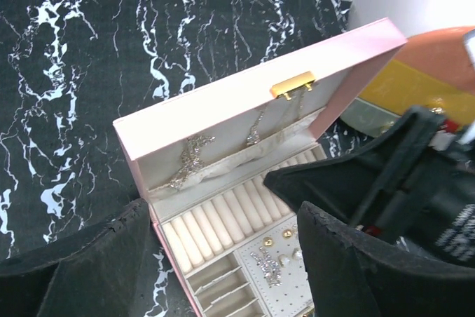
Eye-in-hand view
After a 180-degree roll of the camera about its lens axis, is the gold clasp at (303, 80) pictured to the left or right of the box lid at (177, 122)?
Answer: left
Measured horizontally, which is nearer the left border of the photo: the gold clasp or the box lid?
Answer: the box lid
